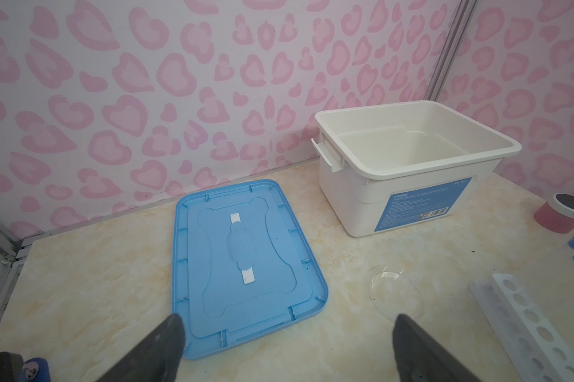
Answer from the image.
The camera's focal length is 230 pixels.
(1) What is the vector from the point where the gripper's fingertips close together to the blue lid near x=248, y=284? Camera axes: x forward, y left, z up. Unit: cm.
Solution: (29.3, 6.3, -8.9)
